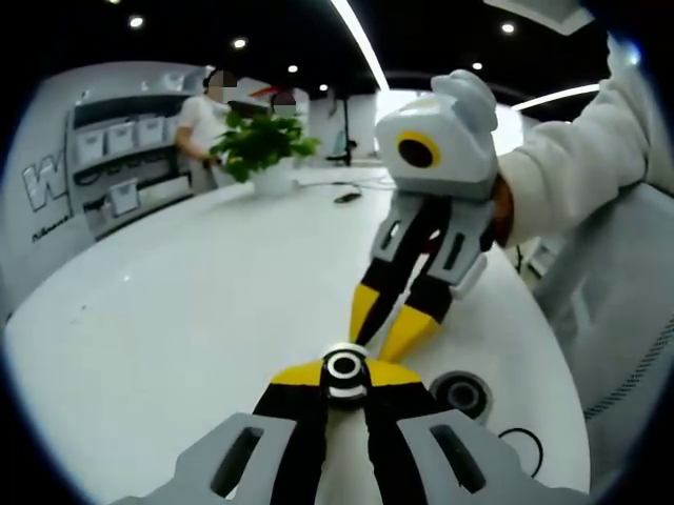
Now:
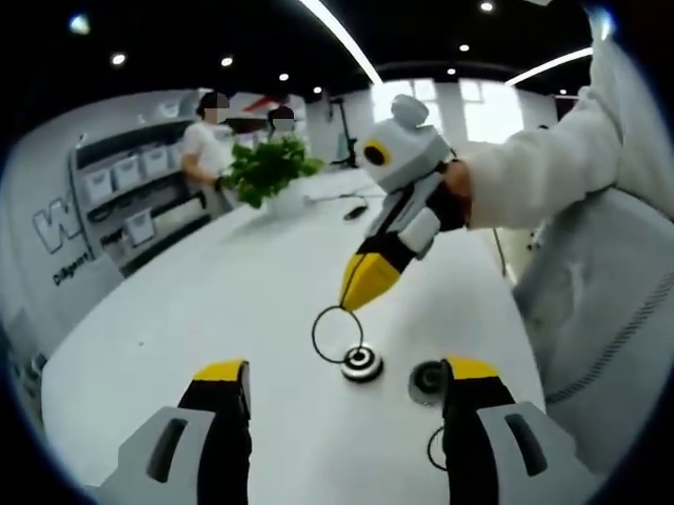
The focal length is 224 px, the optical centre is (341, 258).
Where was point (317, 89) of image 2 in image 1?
[323, 87]
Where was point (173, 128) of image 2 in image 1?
[174, 102]
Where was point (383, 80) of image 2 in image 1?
[391, 87]
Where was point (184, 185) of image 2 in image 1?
[175, 162]
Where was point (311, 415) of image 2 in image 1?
hidden
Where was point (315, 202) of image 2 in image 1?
[305, 187]
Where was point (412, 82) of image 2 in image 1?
[418, 93]
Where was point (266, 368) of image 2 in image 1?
[207, 360]
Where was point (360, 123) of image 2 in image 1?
[360, 127]
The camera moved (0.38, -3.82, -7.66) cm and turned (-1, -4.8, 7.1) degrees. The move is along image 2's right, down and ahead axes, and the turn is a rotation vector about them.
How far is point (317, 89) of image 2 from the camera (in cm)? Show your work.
Same point in image 1: (323, 87)
Lens distortion: too large to triangulate
Estimated depth ≈ 383.9 cm
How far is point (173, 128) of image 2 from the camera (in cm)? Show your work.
Same point in image 1: (174, 102)
Lens distortion: too large to triangulate
Estimated depth ≈ 153.5 cm
